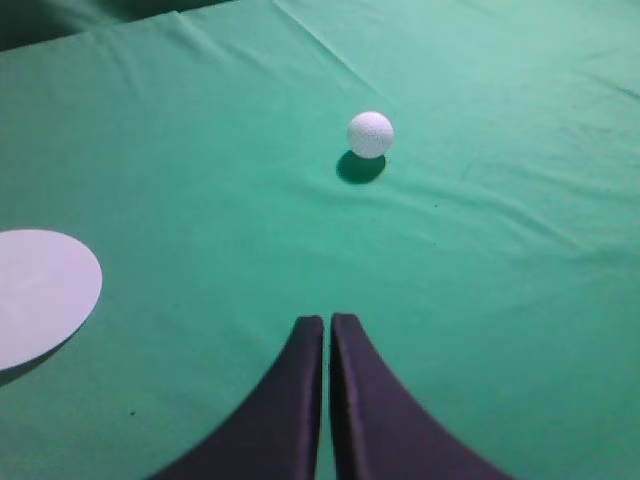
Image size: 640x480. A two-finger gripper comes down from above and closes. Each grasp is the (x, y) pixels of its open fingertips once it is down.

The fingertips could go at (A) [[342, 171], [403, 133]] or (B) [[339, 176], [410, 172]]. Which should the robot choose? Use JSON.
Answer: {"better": "A", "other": "misses"}

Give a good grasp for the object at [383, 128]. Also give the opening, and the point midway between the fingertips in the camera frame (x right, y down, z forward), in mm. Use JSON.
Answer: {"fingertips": [[336, 149], [403, 146]], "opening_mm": 59, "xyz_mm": [44, -65, 430]}

